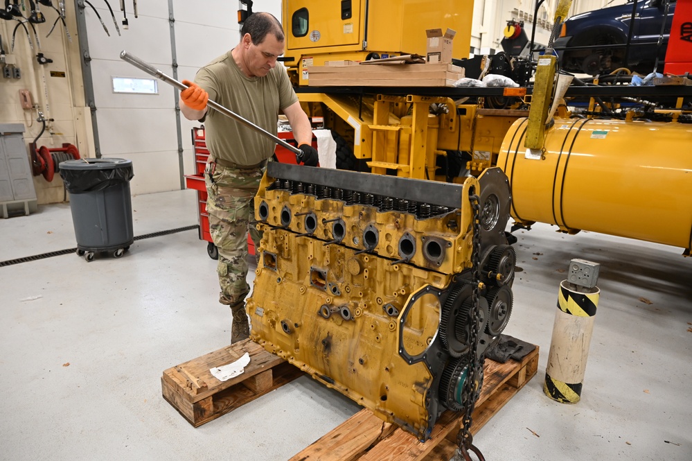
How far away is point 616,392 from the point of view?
2.60 m

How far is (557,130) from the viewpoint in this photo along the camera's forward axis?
3623mm

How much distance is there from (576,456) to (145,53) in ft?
26.1

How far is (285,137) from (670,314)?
345 cm

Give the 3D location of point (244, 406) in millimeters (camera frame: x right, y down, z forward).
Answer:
(-521, 906, 2381)

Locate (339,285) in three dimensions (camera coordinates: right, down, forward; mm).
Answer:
(-33, 258, 2176)

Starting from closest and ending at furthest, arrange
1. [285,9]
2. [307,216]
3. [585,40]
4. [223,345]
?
[307,216] < [223,345] < [285,9] < [585,40]

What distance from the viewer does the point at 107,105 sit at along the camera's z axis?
7.20 m

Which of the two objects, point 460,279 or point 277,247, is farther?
point 277,247

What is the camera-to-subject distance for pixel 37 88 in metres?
6.52

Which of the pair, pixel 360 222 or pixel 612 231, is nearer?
pixel 360 222

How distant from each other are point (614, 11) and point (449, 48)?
4279 mm

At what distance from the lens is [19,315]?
3354 mm

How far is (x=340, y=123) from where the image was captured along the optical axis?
5.61 meters

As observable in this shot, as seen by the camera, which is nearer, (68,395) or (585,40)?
(68,395)

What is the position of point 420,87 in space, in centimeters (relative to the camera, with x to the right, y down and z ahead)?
(67, -128, 412)

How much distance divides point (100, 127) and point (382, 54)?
4.76m

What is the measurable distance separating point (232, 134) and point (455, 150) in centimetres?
339

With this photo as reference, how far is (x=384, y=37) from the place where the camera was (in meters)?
4.84

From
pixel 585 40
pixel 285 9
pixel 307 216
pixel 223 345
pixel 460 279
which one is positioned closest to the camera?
pixel 460 279

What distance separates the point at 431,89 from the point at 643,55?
12.8 feet

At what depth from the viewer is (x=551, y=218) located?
3.67 m

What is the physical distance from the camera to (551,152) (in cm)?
353
